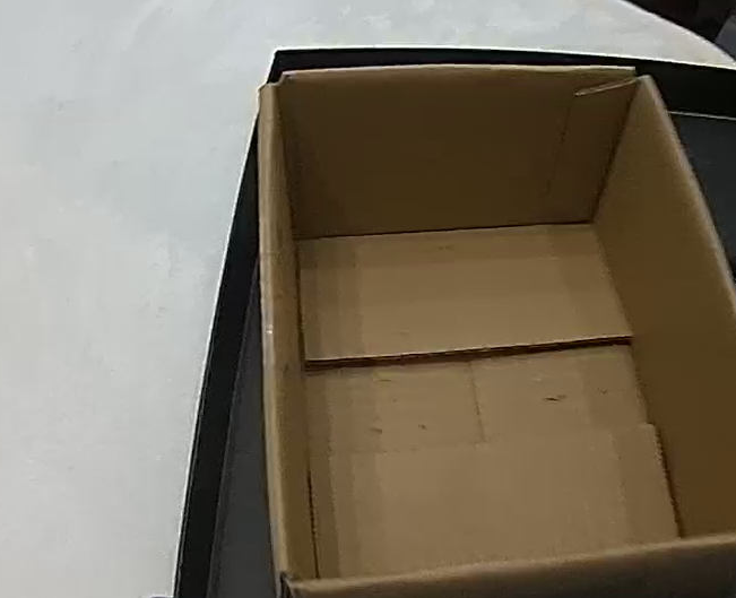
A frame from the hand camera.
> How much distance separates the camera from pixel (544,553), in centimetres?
30 cm
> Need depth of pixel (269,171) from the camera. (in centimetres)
29 cm
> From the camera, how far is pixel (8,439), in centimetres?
34 cm
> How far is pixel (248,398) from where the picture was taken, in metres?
0.35 m
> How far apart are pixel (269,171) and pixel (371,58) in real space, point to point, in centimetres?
17 cm
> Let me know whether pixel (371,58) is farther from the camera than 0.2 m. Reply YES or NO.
YES
